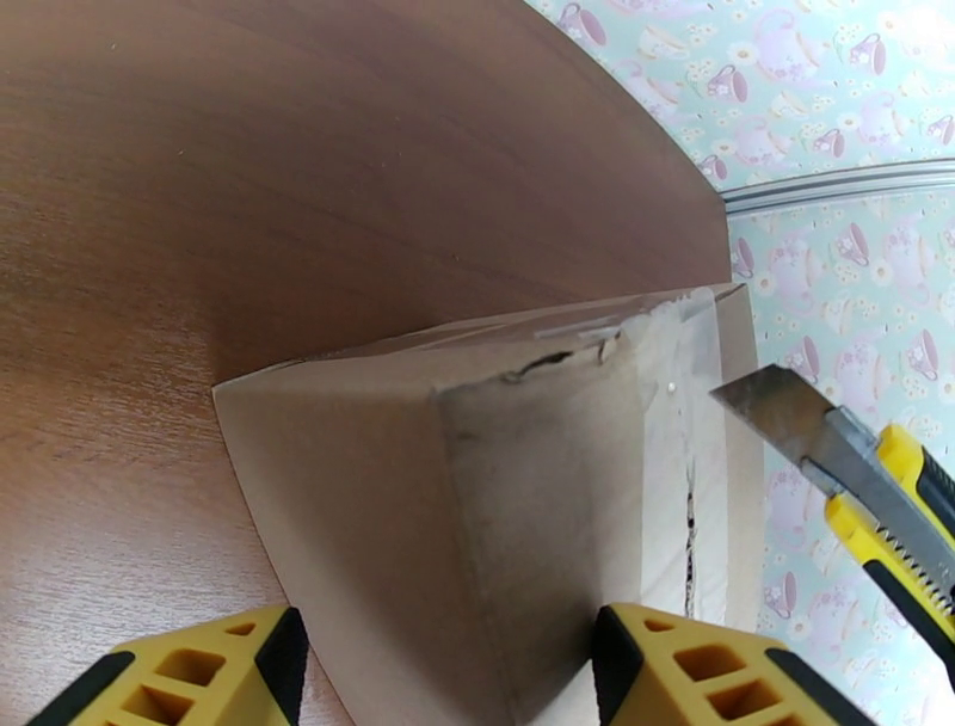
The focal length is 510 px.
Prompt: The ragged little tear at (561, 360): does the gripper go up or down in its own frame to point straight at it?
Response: You'd move up.

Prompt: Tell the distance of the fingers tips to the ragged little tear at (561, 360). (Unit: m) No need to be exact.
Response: I'd put it at 0.05 m.

